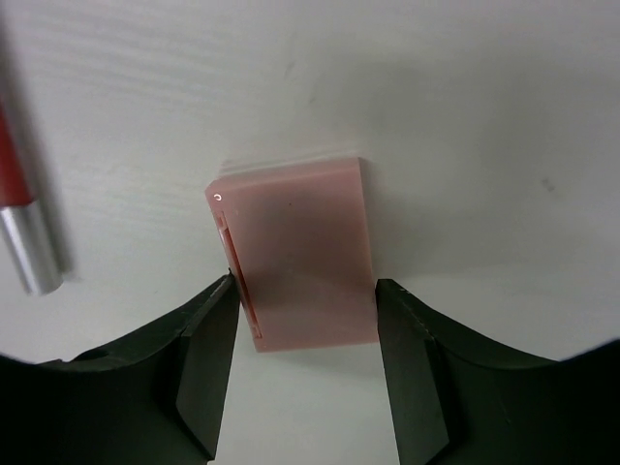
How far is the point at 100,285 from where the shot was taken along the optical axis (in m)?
0.162

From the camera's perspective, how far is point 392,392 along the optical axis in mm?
119

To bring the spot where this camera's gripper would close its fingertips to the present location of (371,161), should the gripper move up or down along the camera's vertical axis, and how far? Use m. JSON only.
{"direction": "up", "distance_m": 0.044}

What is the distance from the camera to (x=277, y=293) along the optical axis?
0.477ft

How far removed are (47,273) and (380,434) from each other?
186 mm

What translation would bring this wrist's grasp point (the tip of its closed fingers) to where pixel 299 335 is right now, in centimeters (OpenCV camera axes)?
(-0.3, 2.2, 0.6)

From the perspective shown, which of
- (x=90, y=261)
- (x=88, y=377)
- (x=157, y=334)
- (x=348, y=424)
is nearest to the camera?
(x=88, y=377)

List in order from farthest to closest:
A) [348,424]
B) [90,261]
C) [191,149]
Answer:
1. [348,424]
2. [90,261]
3. [191,149]

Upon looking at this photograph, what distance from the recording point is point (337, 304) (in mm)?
148

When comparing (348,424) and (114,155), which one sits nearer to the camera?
(114,155)

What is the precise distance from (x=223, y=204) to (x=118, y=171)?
4.1cm

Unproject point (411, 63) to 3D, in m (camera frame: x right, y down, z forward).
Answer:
(0.031, -0.050, 0.114)

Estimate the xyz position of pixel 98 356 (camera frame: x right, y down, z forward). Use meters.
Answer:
(-0.039, 0.024, 0.072)

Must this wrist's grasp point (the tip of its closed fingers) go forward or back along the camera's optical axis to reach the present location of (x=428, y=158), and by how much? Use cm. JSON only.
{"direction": "back", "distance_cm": 2.1}

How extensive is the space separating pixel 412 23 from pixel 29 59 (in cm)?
11.6

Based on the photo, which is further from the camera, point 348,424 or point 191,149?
point 348,424

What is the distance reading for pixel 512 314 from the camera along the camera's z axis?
165mm

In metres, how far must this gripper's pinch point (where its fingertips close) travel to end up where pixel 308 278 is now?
0.008

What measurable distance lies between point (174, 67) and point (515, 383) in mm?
119

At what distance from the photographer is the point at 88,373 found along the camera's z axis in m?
0.049

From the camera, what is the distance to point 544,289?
158 mm

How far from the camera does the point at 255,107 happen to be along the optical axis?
0.402ft

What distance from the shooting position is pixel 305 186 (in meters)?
0.126

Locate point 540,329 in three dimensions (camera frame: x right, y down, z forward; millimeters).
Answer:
(105, 44, 170)

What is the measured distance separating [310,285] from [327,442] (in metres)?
0.127

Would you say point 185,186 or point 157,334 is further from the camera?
point 185,186

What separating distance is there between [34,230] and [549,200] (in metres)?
0.189
